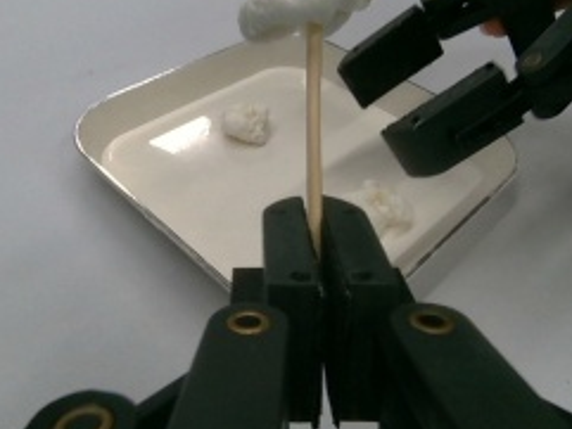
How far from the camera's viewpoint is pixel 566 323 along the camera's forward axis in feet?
0.615

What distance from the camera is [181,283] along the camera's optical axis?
182 mm

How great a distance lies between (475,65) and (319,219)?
10.45 inches

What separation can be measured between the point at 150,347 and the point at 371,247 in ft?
0.343

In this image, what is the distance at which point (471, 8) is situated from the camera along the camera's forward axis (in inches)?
8.10

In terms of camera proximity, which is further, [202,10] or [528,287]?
[202,10]

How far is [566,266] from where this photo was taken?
0.680 ft

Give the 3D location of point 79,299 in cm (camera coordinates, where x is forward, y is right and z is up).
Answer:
(17.3, -7.1, -2.9)

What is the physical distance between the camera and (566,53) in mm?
152

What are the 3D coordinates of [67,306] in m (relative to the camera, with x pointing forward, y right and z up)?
(0.170, -0.074, -0.031)

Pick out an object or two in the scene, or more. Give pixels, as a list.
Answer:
- thin wooden skewer (312, 105)

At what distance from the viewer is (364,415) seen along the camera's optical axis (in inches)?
3.01

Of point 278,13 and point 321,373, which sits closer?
point 321,373

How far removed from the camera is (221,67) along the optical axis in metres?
0.265

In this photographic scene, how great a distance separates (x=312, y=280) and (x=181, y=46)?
0.260 metres

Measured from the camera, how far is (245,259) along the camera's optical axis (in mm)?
191
